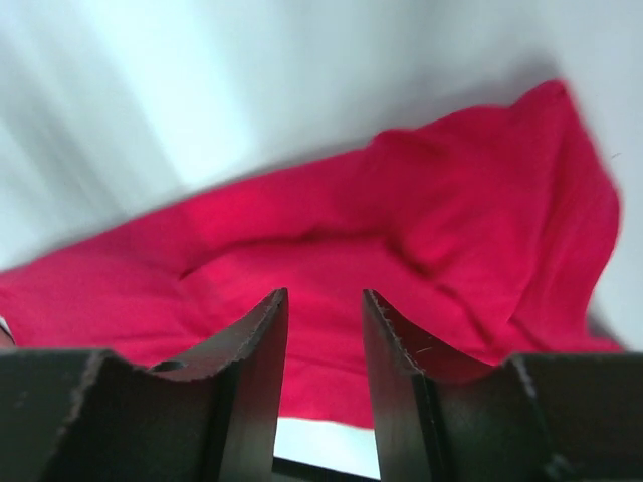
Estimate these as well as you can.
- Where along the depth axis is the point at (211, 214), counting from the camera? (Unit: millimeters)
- The point at (211, 214) appears at a camera distance of 235 millimetres.
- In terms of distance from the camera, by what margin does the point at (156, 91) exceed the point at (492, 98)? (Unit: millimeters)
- The point at (156, 91) is more remote from the camera than the point at (492, 98) by 61 millimetres.
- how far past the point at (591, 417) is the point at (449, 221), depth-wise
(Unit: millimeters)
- Along the optical axis, the point at (449, 221) is offset behind the point at (591, 417) by 137 millimetres.
